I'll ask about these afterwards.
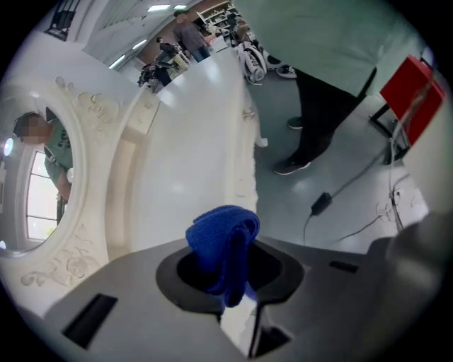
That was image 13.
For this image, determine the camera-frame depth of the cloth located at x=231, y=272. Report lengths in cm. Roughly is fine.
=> Estimated at 7 cm.
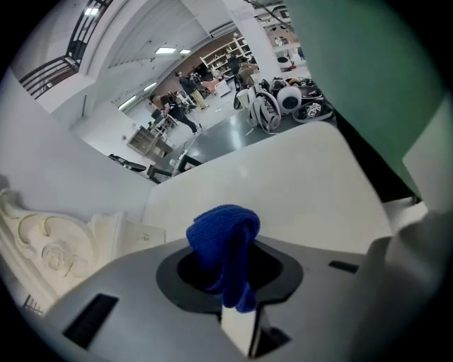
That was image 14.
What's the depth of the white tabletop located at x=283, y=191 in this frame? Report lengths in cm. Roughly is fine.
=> Looks like 12 cm.
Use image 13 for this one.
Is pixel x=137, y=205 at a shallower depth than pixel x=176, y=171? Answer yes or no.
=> No
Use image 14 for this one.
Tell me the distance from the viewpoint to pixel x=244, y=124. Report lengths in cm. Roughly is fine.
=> 165 cm or so.
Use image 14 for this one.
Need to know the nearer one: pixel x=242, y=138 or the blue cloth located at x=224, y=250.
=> I'd say the blue cloth located at x=224, y=250.
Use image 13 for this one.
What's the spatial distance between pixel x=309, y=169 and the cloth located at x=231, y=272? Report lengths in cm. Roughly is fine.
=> Best guess: 88 cm.
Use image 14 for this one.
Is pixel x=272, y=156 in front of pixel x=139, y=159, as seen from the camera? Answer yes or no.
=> Yes
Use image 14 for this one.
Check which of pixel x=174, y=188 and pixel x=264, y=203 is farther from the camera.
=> Pixel x=174, y=188 sits farther back.
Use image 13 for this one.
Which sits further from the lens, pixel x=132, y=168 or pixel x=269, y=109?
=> Pixel x=269, y=109 is further.
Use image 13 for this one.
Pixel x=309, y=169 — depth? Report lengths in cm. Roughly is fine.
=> It's 68 cm away.
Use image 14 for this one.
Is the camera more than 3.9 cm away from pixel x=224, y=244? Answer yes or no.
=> Yes
